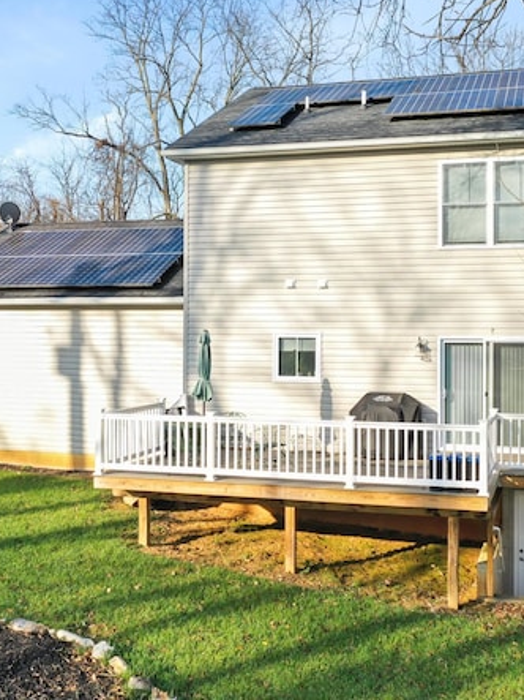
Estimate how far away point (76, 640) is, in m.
6.281
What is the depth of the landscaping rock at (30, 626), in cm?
643.0
